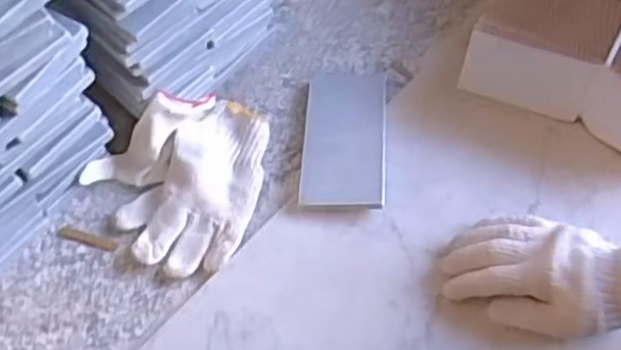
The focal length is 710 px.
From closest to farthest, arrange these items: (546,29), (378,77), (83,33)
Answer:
(83,33) < (546,29) < (378,77)

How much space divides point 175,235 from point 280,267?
98 mm

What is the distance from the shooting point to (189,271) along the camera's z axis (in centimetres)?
62.4

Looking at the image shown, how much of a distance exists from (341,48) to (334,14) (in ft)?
0.155

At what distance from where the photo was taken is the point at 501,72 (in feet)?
2.149

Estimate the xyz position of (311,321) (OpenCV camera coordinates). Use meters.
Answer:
(0.002, 0.118, 0.587)

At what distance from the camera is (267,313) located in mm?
593

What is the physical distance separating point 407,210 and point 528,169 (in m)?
0.125

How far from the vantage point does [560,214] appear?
625 mm

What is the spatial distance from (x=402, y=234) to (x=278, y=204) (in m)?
0.115

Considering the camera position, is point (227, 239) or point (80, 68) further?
point (227, 239)

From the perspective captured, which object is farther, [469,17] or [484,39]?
[469,17]

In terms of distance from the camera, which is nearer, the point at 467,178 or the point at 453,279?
the point at 453,279

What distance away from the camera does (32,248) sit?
64.5cm

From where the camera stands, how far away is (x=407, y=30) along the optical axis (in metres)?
0.732

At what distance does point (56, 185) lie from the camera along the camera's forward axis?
24.71 inches

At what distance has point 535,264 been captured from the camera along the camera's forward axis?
560mm

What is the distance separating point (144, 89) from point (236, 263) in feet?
0.547

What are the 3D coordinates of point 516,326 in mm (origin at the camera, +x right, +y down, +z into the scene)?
(164, 120, 565)

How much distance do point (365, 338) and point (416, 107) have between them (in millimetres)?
234

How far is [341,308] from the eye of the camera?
1.937 ft

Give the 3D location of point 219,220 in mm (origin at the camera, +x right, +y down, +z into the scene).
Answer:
(-80, 39, 637)

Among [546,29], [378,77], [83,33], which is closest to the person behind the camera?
[83,33]
